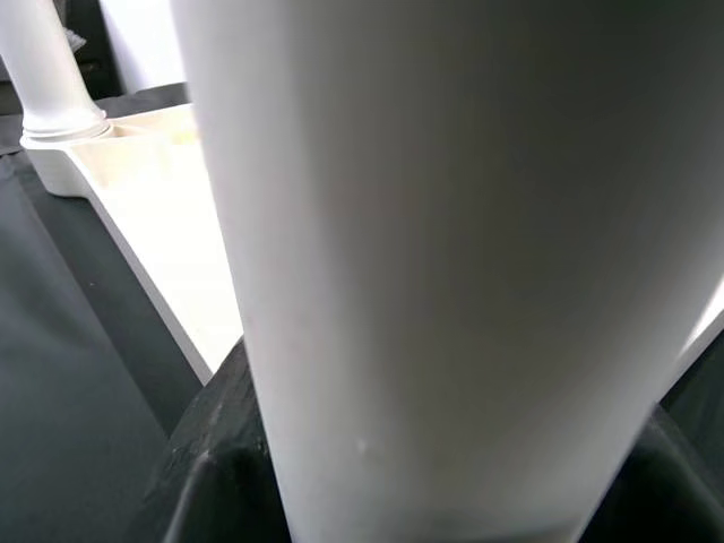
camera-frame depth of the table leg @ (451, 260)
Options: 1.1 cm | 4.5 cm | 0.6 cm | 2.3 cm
4.5 cm
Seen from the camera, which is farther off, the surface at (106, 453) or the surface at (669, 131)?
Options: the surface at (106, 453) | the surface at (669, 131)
the surface at (106, 453)
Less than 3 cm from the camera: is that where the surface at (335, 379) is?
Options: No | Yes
No
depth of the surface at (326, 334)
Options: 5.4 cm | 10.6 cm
5.4 cm
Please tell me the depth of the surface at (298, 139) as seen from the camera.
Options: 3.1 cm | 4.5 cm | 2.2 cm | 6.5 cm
4.5 cm
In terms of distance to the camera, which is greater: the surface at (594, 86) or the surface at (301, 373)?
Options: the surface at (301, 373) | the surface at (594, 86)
the surface at (301, 373)
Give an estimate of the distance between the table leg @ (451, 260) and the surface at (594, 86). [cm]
1.9 cm
